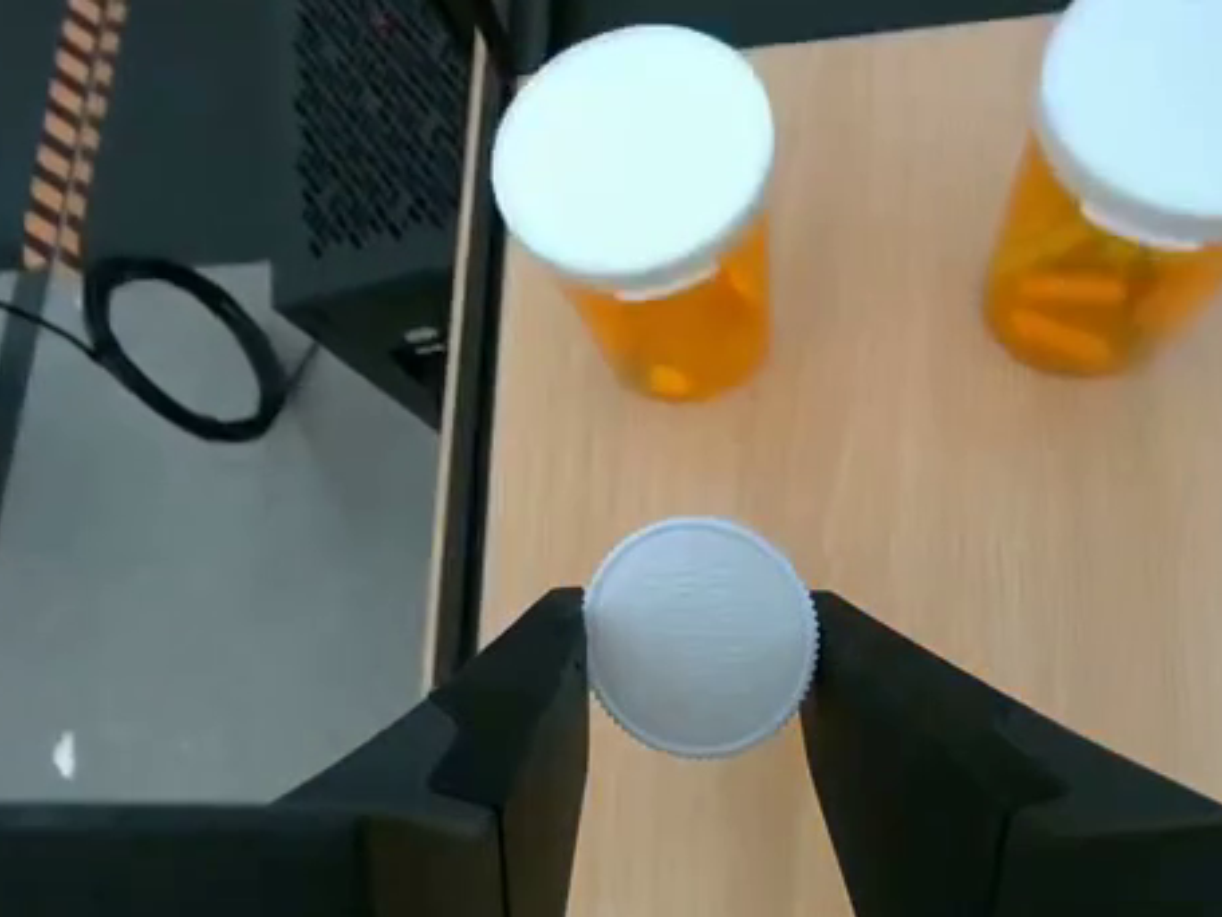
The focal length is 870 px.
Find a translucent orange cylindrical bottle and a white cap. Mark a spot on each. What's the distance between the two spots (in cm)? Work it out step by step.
Translucent orange cylindrical bottle: at (1220, 103), depth ≈ 11.5 cm
White cap: at (700, 618), depth ≈ 9.4 cm
Gap in the image plane ≈ 9.7 cm
Depth gap = 11.5 − 9.4 = 2.1 cm
Total distance = √(gap in the image plane² + depth gap²) = √(9.7² + 2.1²) = 9.9 cm
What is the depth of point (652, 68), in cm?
13.5
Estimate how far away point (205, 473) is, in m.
1.25
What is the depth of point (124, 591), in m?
1.23
